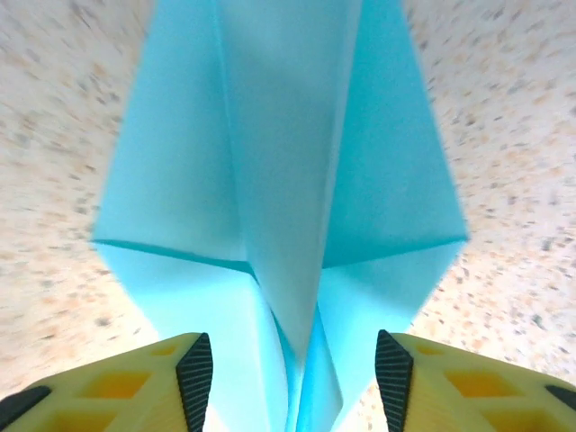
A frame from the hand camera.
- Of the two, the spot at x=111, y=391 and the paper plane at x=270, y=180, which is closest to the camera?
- The spot at x=111, y=391
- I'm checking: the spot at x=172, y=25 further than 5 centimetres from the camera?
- Yes
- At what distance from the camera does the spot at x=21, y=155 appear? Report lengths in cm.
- 11.7 centimetres
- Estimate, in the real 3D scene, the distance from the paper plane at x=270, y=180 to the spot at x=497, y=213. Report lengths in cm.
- 9.0 centimetres
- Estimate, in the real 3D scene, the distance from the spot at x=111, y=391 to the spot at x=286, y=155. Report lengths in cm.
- 8.6 centimetres
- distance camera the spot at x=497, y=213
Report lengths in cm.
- 13.7 centimetres
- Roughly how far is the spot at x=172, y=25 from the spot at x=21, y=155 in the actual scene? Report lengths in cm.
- 6.7 centimetres
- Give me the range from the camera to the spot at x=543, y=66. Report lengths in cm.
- 12.9 centimetres
